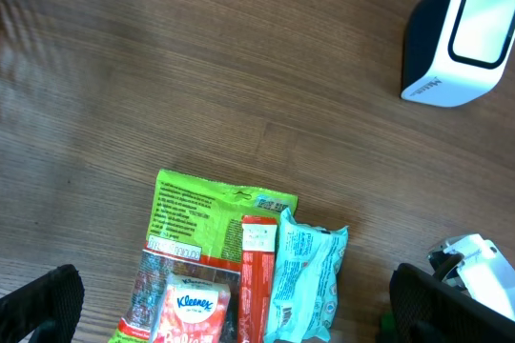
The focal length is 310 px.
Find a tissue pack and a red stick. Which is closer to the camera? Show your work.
Tissue pack: at (192, 305), depth ~ 24.1 cm
Red stick: at (257, 272), depth ~ 28.1 cm
Comparison: 24.1 < 28.1
Answer: tissue pack
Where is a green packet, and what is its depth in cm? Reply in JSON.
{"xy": [209, 206], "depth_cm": 28.8}
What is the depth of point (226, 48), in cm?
32.8
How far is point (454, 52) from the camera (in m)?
0.31
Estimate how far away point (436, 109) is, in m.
0.38
